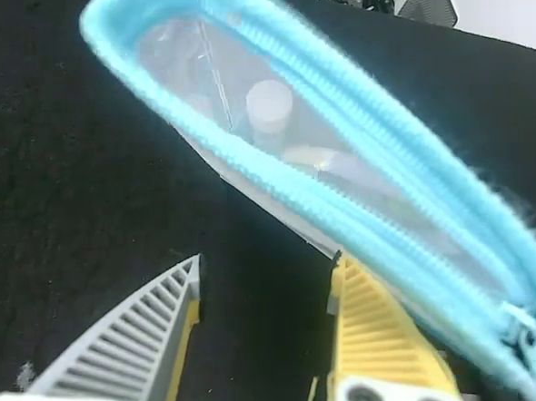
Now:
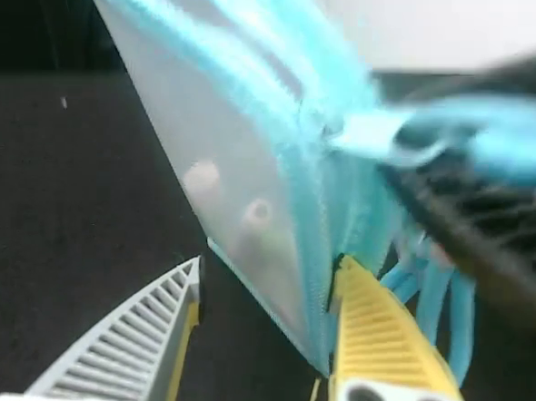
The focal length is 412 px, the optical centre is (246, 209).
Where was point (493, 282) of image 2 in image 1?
on the gripper
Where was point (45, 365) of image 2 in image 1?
[100, 280]
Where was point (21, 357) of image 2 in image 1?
[79, 268]
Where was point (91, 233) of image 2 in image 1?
[155, 158]
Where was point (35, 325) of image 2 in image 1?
[95, 239]
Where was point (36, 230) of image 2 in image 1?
[103, 143]
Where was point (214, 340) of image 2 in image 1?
[255, 294]
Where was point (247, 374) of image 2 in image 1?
[279, 333]
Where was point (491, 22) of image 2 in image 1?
out of view
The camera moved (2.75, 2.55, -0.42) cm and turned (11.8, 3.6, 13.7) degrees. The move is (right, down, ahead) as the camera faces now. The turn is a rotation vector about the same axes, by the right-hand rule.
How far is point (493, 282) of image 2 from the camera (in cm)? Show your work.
In image 1: it moves with the camera, so can't triangulate
Depth by eye: about 6.7 cm
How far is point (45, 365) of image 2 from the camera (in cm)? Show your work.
In image 1: (100, 280)
Lens distortion: small
With the camera's turn undone = (100, 280) rotated by (-11.8, -3.6, -13.7) degrees = (93, 414)
Disparity in y = 414 - 365 = 49 px
Pixels from centre = 414 - 209 = 205 px
Depth = (focal length * move down - pixels from centre * move ahead) / disparity = (412 * 2.55 - 205 * (-0.42)) / 49 = (1050.6 - (-86.1)) / 49 = 1136.7 / 49 = 23.2 cm
